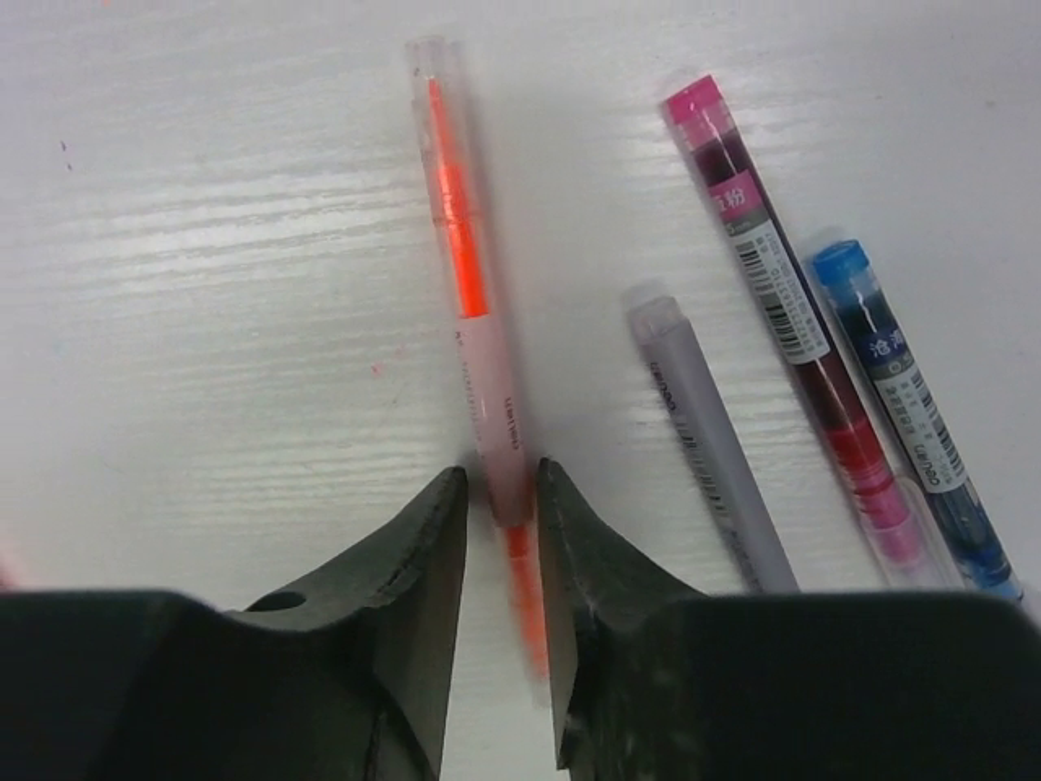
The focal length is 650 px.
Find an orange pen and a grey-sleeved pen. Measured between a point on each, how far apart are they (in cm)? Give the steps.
Orange pen: at (431, 57), depth ≈ 12.2 cm
Grey-sleeved pen: at (667, 340), depth ≈ 13.4 cm
Offset across the image ≈ 7.1 cm
Depth offset = 13.4 − 12.2 = 1.2 cm
Straight-line distance = √(offset across the image² + depth offset²) = √(7.1² + 1.2²) = 7.2 cm
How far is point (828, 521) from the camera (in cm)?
14.6
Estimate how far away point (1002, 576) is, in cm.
14.1
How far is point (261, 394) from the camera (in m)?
0.15
